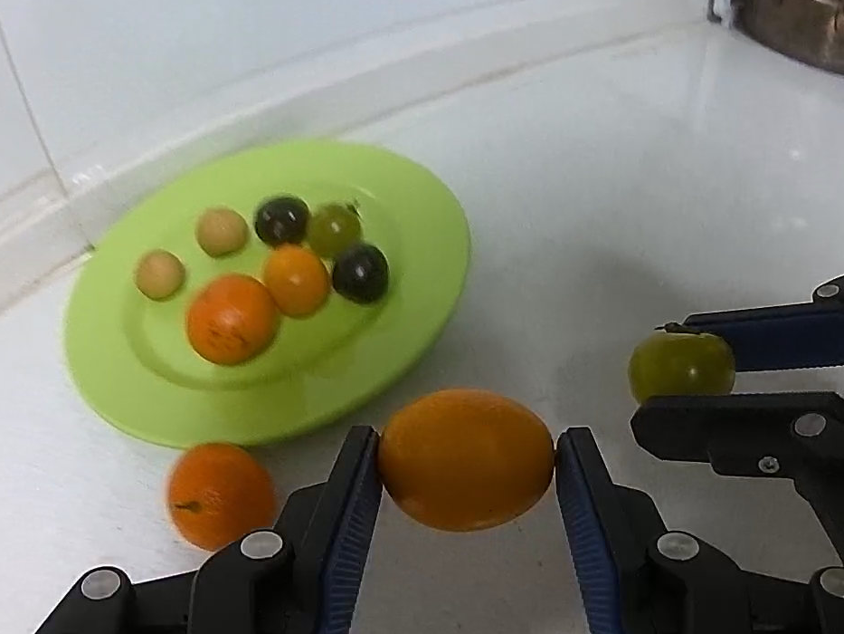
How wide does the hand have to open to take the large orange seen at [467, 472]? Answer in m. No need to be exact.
about 0.04 m
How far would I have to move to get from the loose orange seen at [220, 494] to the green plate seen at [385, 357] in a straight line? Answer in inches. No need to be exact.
about 3 in
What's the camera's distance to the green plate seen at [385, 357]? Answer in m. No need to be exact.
about 0.22 m
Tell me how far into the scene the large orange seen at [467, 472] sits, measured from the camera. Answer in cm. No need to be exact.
about 11 cm
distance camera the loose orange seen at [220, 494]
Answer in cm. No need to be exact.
about 16 cm
